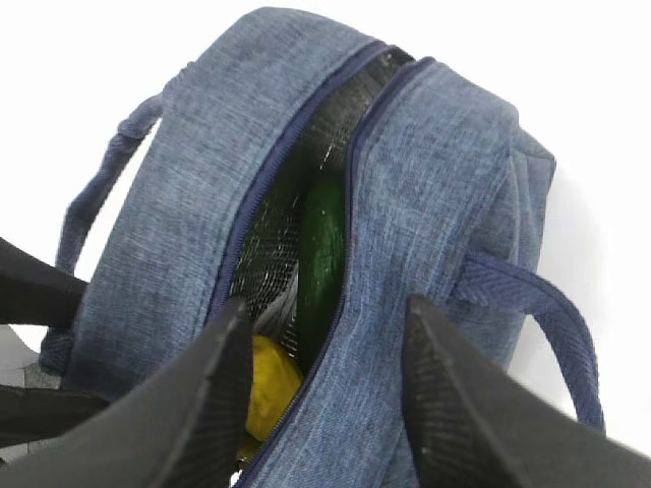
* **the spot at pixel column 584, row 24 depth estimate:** 32 centimeters
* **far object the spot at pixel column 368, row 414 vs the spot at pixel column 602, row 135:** The spot at pixel column 602, row 135
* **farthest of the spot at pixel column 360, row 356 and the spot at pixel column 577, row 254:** The spot at pixel column 577, row 254
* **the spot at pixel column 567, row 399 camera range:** 30 centimeters
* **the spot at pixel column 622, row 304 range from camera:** 29 centimeters
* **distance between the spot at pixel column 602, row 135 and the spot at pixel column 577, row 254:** 7 centimeters
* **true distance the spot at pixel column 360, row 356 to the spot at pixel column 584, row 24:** 28 centimeters
